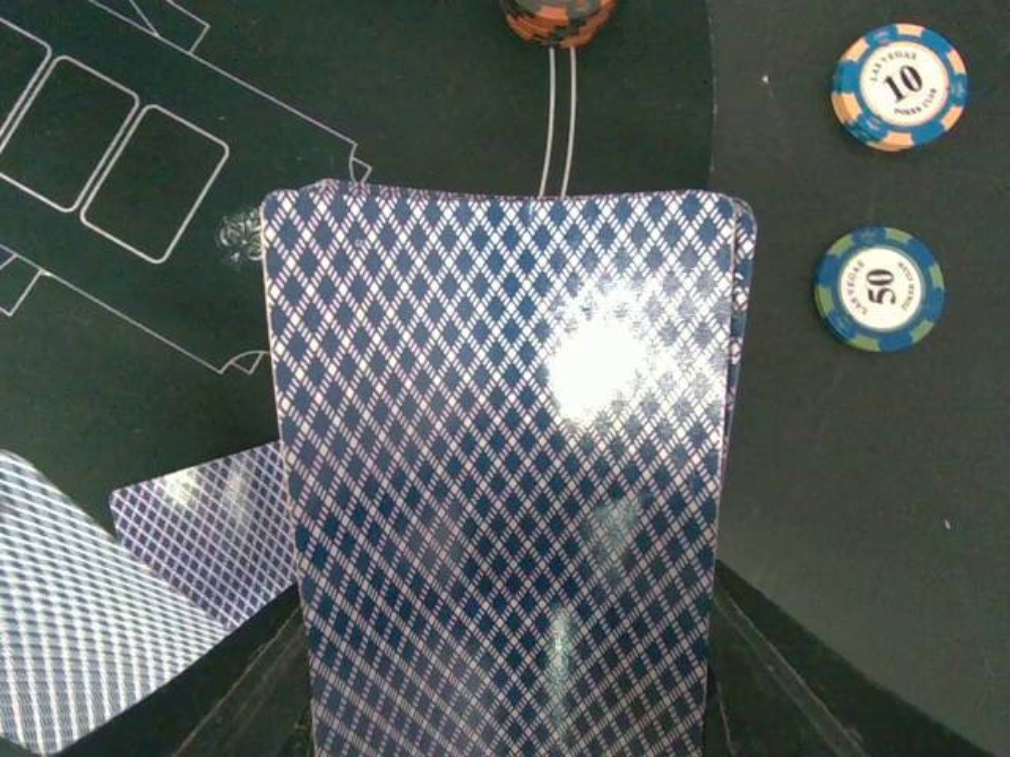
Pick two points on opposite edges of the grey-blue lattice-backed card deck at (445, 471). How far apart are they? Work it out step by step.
Physical span ≈ 5.2 cm
Endpoints: (288, 467), (720, 479)
Span in the image = √((720 - 288)² + (479 - 467)²) = 432 px
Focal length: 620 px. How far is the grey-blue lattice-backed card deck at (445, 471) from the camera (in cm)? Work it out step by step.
Depth = focal length × physical span / span in the image = 620 × 5.2 / 432 = 7.5 cm
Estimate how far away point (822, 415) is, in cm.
19.3
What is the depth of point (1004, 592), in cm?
18.9
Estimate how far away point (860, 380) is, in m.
0.19
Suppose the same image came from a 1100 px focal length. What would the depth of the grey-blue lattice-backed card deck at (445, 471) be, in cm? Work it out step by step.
Depth = focal length × physical span / span in the image = 1100 × 5.2 / 432 = 13.2 cm
